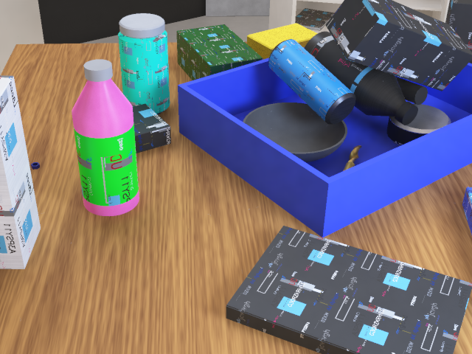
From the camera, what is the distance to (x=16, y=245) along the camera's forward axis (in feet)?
2.301

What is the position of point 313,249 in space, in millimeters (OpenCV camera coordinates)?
(84, 79, 730)

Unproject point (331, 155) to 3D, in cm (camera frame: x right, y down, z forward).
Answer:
(13.0, -2.9, 92.0)

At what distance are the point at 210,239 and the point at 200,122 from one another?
0.207 meters

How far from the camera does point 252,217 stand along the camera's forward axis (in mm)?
804

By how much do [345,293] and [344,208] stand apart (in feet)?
0.424

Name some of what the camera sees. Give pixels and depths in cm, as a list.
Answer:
- can [312,81]: 90.7 cm
- bottle [363,81]: 93.0 cm

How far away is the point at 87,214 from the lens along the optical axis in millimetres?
804

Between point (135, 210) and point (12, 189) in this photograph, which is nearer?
point (12, 189)

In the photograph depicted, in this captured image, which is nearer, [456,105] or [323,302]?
[323,302]

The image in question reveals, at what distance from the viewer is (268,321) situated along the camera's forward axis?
0.641 meters

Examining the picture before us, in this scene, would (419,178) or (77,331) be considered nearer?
(77,331)

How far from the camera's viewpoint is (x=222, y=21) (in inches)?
144.74

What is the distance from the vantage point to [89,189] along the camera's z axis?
78.7cm

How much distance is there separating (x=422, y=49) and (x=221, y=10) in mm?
2915

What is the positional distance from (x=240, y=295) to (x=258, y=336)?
0.046m

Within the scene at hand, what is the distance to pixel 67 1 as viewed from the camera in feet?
10.622

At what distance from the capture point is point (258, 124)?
95.2cm
